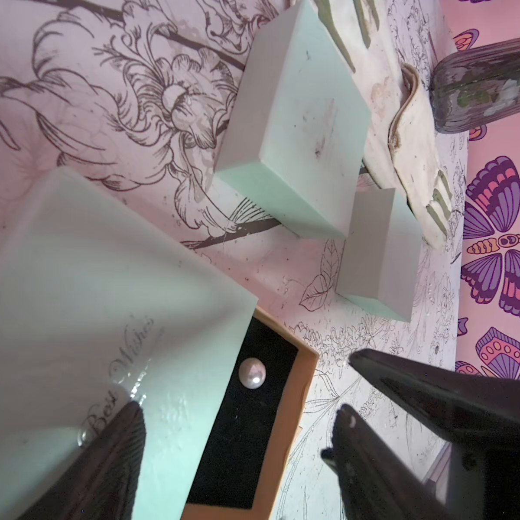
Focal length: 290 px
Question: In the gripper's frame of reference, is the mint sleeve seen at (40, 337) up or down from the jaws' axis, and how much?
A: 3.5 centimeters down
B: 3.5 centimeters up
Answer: B

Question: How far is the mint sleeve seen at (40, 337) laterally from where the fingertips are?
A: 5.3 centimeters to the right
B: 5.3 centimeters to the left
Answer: B

